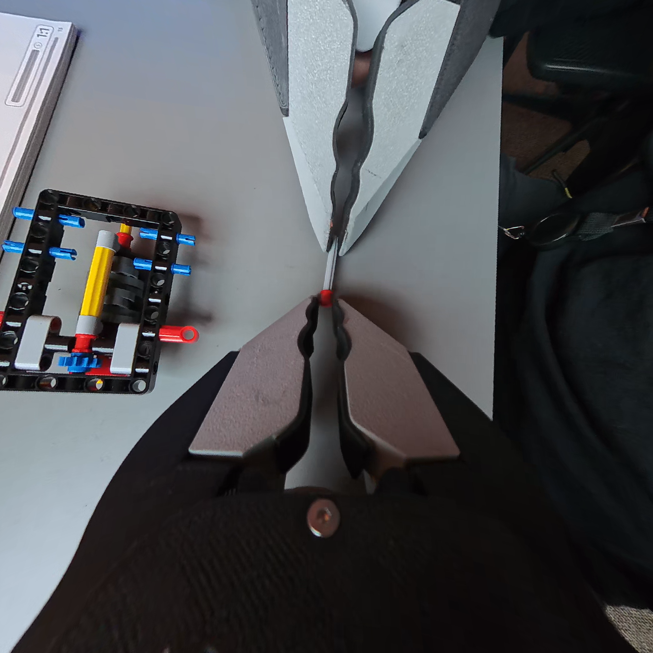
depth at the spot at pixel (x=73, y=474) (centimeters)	13.0
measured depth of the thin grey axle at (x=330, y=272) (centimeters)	15.3
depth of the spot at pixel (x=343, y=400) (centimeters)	7.8
